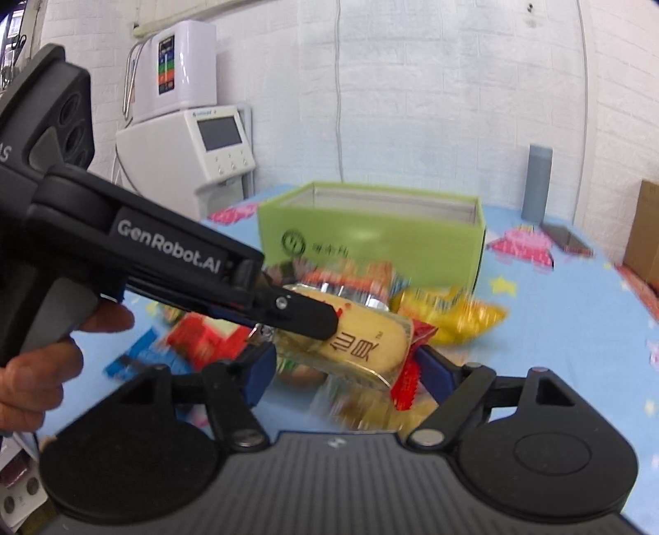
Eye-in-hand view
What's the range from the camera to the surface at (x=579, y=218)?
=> 63.7 centimeters
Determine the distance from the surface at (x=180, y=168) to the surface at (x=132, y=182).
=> 27.8 centimeters
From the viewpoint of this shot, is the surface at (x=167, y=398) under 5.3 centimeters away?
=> nope
